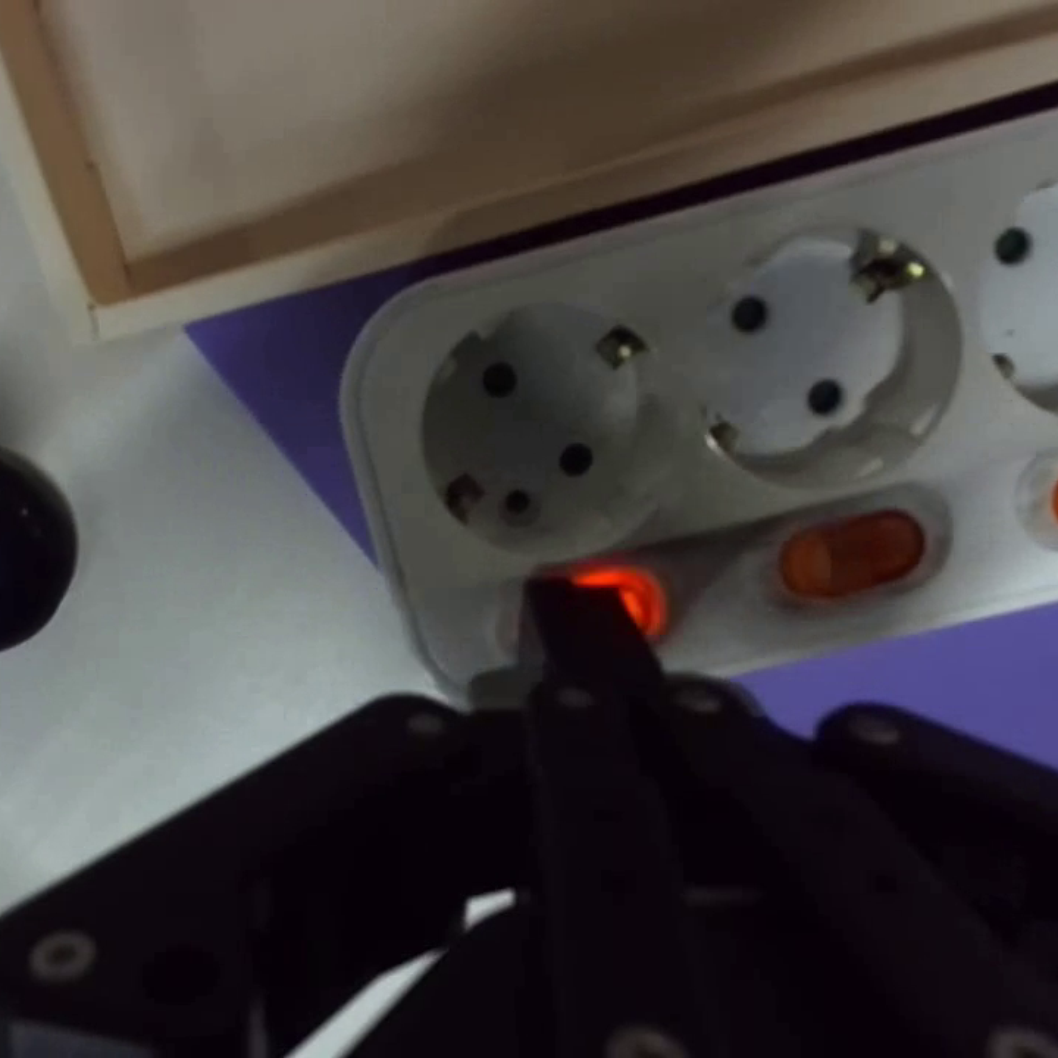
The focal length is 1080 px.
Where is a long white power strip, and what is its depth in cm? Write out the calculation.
Pixel: (980, 443)
Edges: (816, 177), (920, 631)
Size in pixels = √((920 − 816)² + (631 − 177)²) = 466 px
True size ≈ 7.3 cm
Depth = focal length × true size / size in pixels = 1080 × 7.3 / 466 = 16.9 cm
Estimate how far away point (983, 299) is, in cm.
17.2
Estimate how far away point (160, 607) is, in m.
0.216
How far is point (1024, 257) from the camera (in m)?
0.173
